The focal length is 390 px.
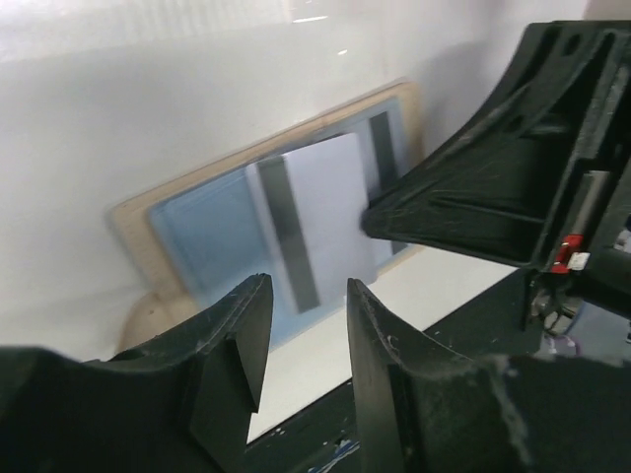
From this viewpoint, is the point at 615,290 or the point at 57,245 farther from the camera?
the point at 615,290

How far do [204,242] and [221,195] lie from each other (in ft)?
0.07

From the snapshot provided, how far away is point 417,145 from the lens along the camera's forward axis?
0.22 meters

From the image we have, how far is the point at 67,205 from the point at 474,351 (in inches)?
13.18

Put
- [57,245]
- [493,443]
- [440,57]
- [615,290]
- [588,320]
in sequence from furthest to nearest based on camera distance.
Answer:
[588,320] > [615,290] > [440,57] > [57,245] > [493,443]

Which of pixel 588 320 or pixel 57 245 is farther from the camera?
pixel 588 320

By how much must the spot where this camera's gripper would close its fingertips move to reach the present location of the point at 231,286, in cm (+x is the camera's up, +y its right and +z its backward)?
(-0.6, -3.7, -3.3)

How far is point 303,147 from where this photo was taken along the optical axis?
0.18 metres

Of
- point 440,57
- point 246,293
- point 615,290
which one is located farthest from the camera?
point 615,290

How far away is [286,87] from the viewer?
168 millimetres

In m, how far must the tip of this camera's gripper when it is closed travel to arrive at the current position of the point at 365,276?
0.07

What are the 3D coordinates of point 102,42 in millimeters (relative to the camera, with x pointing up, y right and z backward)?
(66, -73, -127)

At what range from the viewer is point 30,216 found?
13.3cm

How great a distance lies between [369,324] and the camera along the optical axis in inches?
3.70

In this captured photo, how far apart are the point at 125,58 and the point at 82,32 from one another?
0.045ft

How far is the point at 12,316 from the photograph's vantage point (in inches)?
5.52

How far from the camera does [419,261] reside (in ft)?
0.86

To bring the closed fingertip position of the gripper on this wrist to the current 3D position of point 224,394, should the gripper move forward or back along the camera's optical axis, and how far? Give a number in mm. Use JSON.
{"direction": "back", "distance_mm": 73}

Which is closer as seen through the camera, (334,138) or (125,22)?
(125,22)

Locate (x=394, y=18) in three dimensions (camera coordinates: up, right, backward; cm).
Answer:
(10.8, 3.7, -18.6)

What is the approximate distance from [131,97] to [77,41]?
0.072 ft

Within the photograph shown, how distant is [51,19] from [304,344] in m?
0.19

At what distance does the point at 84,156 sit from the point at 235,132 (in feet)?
0.19

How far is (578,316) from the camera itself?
1.552 feet

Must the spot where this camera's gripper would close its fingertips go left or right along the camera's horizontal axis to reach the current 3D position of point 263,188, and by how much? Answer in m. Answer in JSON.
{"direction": "left", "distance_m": 0.021}

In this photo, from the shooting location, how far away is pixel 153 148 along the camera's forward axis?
5.79 inches

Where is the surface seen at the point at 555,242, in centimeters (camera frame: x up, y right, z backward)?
(-0.1, 10.1, -16.4)
